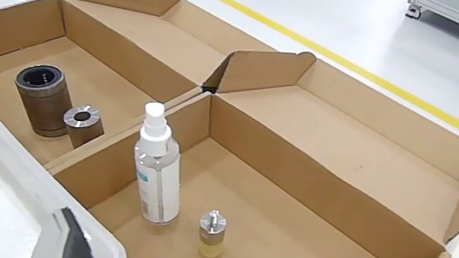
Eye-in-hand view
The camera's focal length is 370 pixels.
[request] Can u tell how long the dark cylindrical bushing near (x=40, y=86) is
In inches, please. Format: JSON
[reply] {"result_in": 3.3}
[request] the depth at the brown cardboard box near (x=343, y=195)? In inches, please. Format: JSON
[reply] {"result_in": 15.7}
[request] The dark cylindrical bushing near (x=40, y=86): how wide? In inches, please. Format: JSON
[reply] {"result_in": 2.0}
